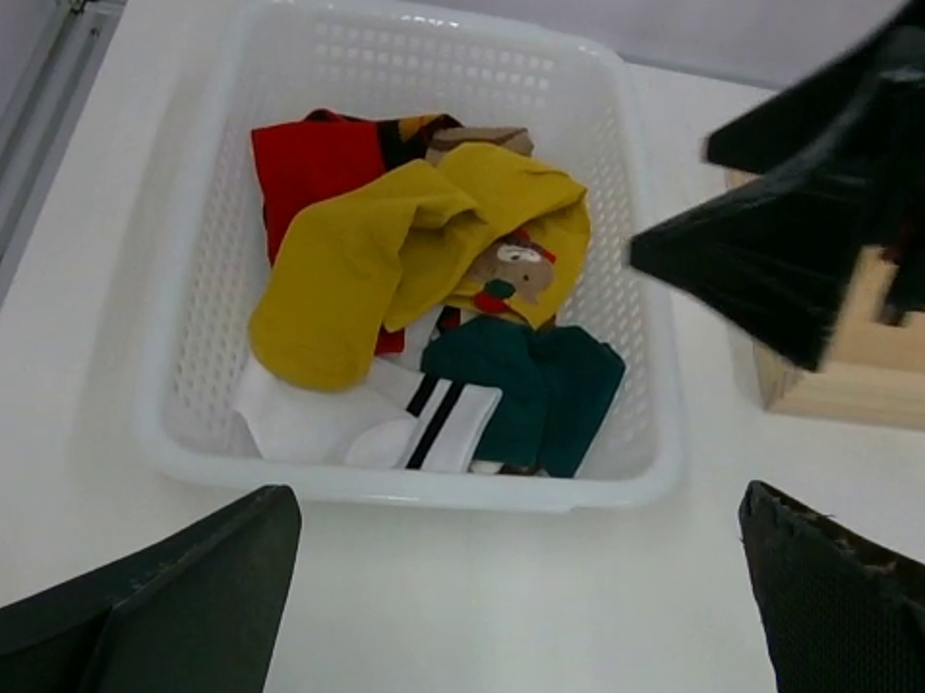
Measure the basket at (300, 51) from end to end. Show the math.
True span ≈ 26.9 cm
Edge pixels: (170, 223), (667, 299)
Span in pixels = √((667 - 170)² + (299 - 223)²) = 503 px
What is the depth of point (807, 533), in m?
0.114
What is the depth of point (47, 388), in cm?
44.0
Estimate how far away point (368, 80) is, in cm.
52.7
